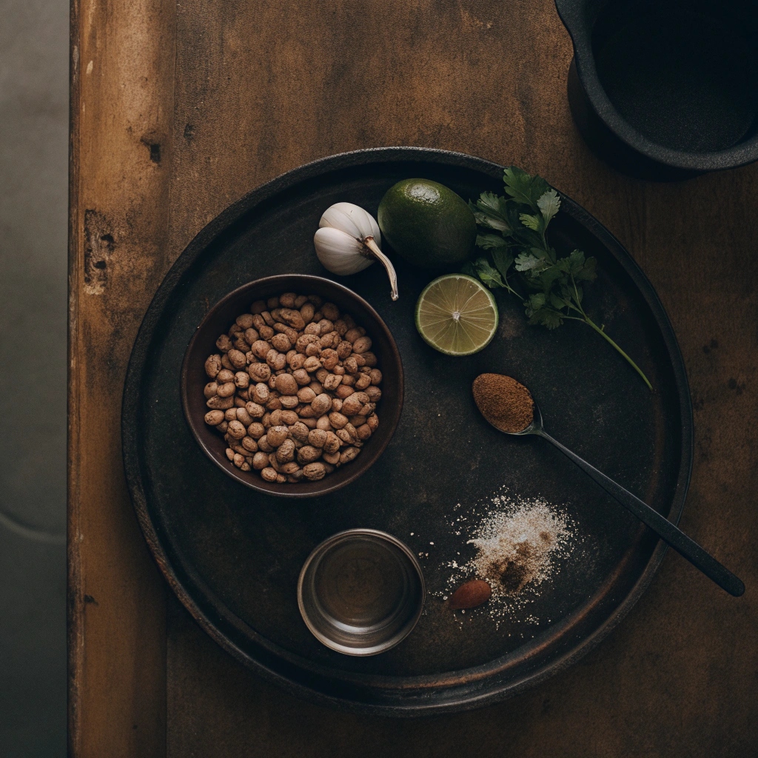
For the cilantro sprig at pixel (532, 255), the width is 63 mm.
At its longest, the black metal spoon at pixel (638, 509) measures roughly 199 mm.
Edge to edge, the dark round metal tray at pixel (417, 462) spans 343 mm.
To grasp the pile of coarse salt at pixel (512, 551), the gripper must open about 71 mm.
Taking its longest dimension, the cilantro sprig at pixel (532, 255) measures about 153 mm.
